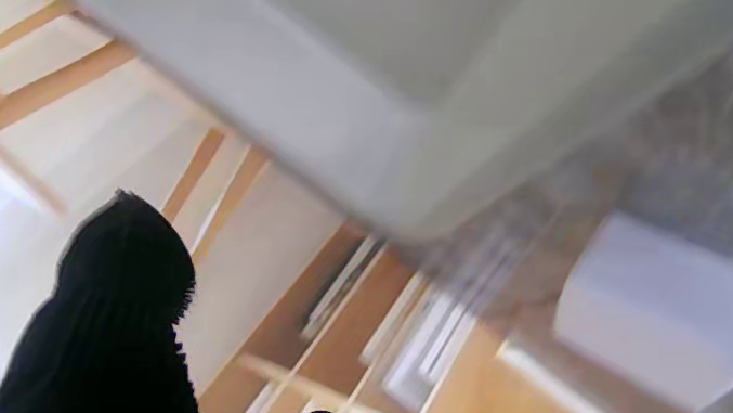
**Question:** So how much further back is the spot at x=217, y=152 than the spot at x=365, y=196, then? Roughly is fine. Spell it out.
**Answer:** seventeen centimetres

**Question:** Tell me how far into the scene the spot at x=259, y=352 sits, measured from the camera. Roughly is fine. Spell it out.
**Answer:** thirty-four centimetres

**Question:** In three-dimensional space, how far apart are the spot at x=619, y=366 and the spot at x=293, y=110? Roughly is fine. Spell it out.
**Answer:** sixteen centimetres

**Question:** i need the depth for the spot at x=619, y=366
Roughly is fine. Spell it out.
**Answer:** twenty-three centimetres

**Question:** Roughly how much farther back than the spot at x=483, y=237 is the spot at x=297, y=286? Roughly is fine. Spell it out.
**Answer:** eight centimetres

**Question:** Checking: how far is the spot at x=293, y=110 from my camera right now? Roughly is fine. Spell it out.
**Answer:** twenty-three centimetres

